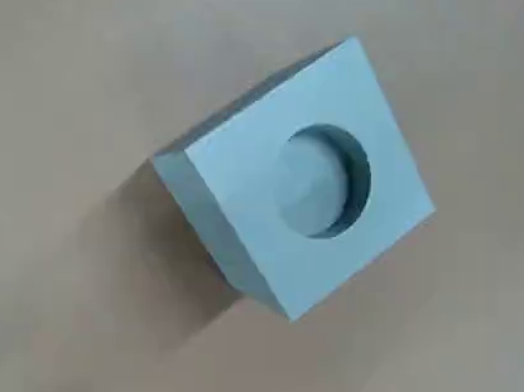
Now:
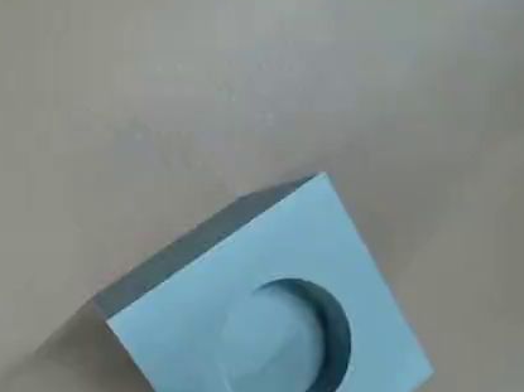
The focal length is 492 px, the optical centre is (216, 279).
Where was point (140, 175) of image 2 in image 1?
[186, 50]
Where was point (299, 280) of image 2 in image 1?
[329, 127]
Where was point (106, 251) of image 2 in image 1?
[158, 118]
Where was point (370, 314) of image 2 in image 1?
[387, 157]
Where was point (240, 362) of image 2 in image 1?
[281, 196]
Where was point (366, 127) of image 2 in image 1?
[385, 8]
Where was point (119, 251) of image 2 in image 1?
[169, 118]
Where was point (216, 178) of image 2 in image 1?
[251, 53]
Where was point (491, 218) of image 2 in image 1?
[492, 98]
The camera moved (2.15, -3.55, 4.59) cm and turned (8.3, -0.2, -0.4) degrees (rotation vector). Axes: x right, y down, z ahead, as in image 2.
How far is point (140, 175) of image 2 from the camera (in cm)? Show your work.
Match in image 1: (186, 50)
Lens distortion: small
Without the rotation = (186, 50) rotated by (-8.3, 0.2, 0.4) degrees = (191, 132)
Parallax in x = 191 − 140 = 51 px
Pixels from centre = 191 − 216 = -25 px
Depth = (focal length × move right − pixels from centre × move ahead) ÷ parallax = (492 × 2.15 − (-25) × 4.59) ÷ 51 = (1057.8 − (-114.75)) ÷ 51 = 1172.55 ÷ 51 = 23.0 cm
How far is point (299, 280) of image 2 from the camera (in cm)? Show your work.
Match in image 1: (329, 127)
Lens distortion: small
Without the rotation = (329, 127) rotated by (-8.3, 0.2, 0.4) degrees = (328, 203)
Parallax in y = 203 − 280 = -77 px
Pixels from centre = 203 − 279 = -76 px
Depth = (focal length × move down − pixels from centre × move ahead) ÷ parallax = (492 × (-3.55) − (-76) × 4.59) ÷ (-77) = (-1746.6 − (-348.84)) ÷ (-77) = -1397.76 ÷ (-77) = 18.2 cm
